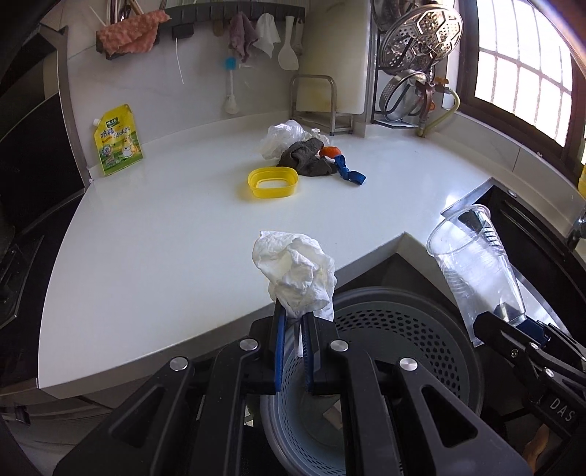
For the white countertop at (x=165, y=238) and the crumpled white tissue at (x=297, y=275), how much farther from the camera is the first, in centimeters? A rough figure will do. Close to 14 centimetres.
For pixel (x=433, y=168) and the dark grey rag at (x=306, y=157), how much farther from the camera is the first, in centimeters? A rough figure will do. Close to 9 centimetres.
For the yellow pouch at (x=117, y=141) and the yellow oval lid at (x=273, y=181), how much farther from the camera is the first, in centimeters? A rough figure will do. Close to 8 centimetres.
